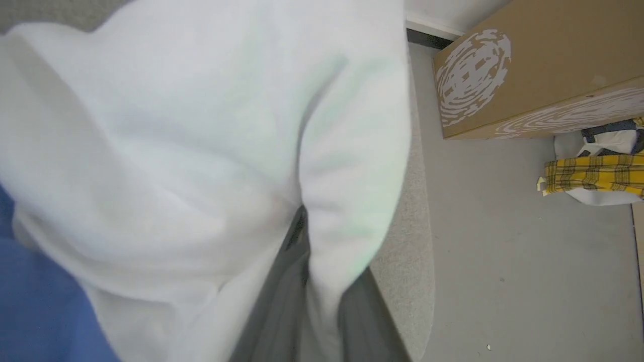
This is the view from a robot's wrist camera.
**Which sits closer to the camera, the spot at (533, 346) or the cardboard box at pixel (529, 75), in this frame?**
cardboard box at pixel (529, 75)

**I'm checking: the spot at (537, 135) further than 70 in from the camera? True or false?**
false

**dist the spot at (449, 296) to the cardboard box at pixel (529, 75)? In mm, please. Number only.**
514

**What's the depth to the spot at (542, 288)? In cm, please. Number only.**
70.7

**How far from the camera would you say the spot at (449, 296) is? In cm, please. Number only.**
59.5

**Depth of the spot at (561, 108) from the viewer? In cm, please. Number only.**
47.0

